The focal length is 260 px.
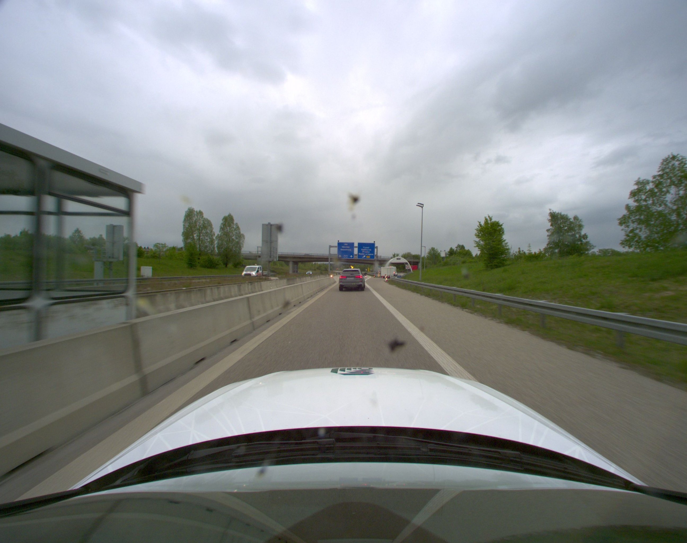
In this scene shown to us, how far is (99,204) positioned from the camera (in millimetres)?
3219

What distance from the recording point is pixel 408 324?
23.8ft

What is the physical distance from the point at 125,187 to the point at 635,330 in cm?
814

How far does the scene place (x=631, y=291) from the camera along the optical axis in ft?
30.5

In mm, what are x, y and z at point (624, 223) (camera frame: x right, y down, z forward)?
(22961, -3826, 21396)

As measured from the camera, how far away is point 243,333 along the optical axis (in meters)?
6.07

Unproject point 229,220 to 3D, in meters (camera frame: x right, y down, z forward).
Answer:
(-31.80, -13.16, 68.81)

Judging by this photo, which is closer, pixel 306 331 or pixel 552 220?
pixel 306 331

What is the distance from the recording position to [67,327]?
2896 millimetres

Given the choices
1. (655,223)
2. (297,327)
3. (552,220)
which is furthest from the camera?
(552,220)

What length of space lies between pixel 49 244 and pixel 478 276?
26380 mm

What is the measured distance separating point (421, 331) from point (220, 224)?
71.8 meters

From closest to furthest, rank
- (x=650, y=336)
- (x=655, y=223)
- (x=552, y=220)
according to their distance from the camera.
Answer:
(x=650, y=336), (x=655, y=223), (x=552, y=220)

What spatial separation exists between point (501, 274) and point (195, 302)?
20905 millimetres

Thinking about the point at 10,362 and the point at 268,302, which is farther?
the point at 268,302

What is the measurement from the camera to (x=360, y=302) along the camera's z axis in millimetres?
12367

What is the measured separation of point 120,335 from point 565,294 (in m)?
14.7

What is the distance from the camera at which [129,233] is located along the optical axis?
3.67m

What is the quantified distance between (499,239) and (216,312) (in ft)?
94.1

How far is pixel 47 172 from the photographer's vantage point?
2.67 m

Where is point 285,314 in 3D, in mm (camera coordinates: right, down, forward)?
(-2273, 1581, 9349)

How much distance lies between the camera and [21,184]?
392 centimetres

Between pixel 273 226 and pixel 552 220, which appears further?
pixel 552 220
